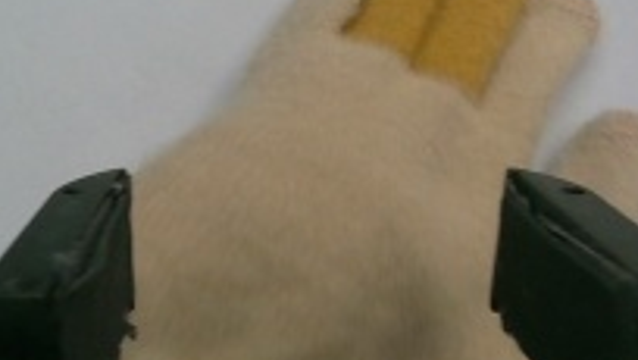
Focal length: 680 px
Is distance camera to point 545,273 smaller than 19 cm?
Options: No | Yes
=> Yes
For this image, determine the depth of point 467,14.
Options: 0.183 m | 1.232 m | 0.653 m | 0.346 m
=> 0.183 m
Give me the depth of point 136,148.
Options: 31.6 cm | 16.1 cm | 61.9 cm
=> 16.1 cm
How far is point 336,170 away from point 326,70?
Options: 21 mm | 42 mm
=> 42 mm
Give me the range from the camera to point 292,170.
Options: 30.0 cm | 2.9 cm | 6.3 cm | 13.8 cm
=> 13.8 cm
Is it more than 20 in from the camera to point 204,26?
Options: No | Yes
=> No
